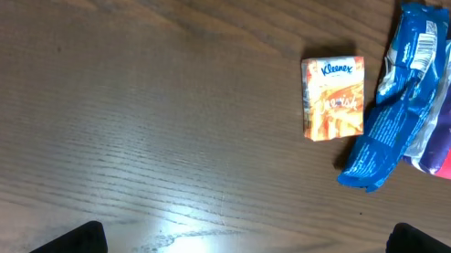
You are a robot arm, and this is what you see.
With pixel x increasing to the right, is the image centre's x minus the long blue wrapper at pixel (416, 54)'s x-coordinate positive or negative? Negative.
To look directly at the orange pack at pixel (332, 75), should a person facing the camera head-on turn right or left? Left.
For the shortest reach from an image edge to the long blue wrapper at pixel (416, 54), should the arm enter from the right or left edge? Right.
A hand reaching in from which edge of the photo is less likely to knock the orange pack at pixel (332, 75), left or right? Left.
